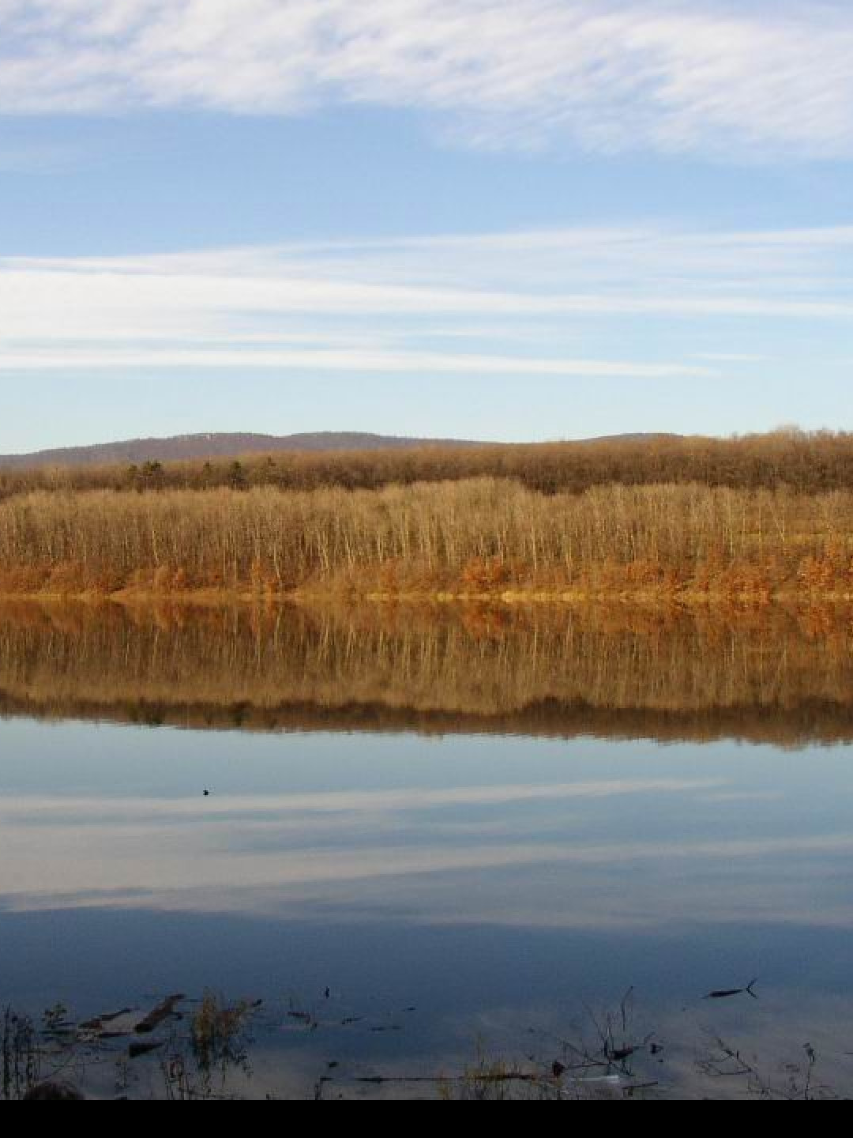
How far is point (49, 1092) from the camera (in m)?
7.246
